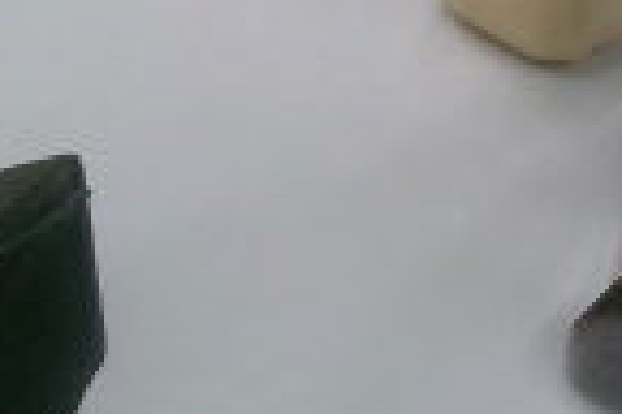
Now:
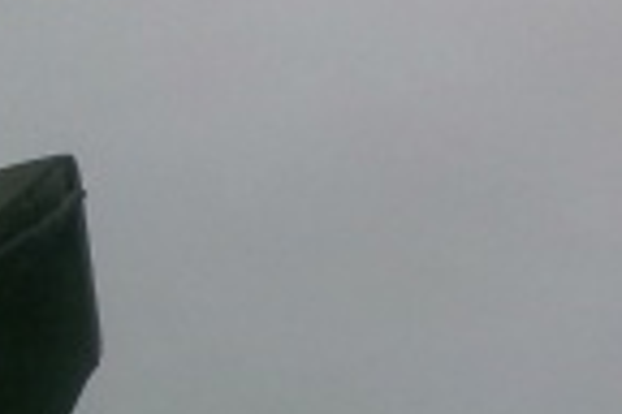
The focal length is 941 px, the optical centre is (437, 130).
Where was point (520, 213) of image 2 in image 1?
out of view
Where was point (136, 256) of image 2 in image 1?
out of view
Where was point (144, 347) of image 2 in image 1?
out of view
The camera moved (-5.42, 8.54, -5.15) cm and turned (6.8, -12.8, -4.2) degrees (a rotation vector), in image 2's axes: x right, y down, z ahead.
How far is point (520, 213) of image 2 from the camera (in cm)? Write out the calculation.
In image 1: out of view, so can't triangulate
Depth by eye ≈ 28.5 cm
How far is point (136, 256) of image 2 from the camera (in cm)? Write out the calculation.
In image 1: out of view, so can't triangulate
Depth by eye ≈ 25.5 cm
